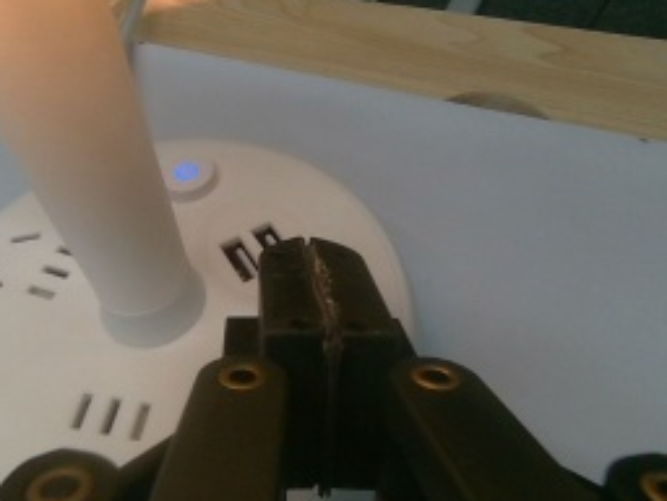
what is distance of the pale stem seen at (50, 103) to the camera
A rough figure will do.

The camera's distance to the pale stem seen at (50, 103) comes out to 70 millimetres.

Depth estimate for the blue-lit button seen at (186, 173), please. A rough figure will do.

Measured from the camera, the blue-lit button seen at (186, 173) is 148 millimetres away.

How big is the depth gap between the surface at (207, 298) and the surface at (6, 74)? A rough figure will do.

The depth of the surface at (207, 298) minus the depth of the surface at (6, 74) comes out to 60 millimetres.

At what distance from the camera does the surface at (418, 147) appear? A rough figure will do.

The surface at (418, 147) is at a depth of 204 millimetres.

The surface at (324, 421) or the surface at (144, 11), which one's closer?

Comparing how far the surface at (144, 11) and the surface at (324, 421) are from the camera, the nearer is the surface at (324, 421).

